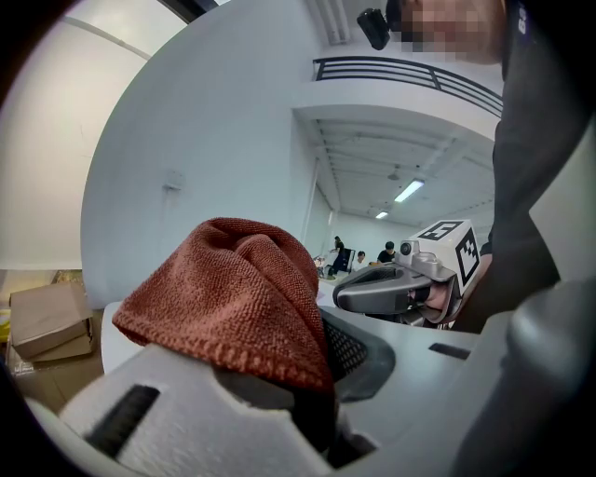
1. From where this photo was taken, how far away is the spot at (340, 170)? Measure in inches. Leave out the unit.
86.8
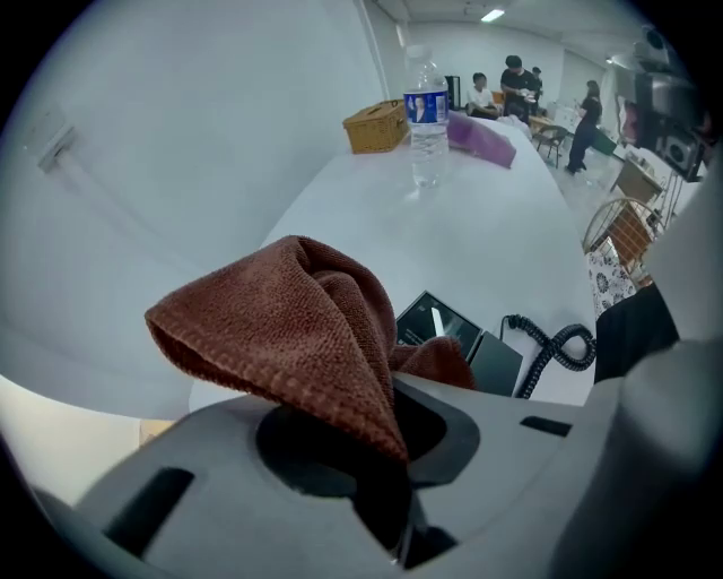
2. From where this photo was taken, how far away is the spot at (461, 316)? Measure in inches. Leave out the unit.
6.5
